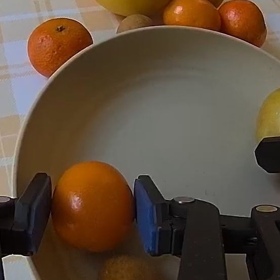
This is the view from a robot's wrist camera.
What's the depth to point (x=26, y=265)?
approx. 0.162 m
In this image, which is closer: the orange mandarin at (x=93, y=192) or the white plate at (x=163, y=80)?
the orange mandarin
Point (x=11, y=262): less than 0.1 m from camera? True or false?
false
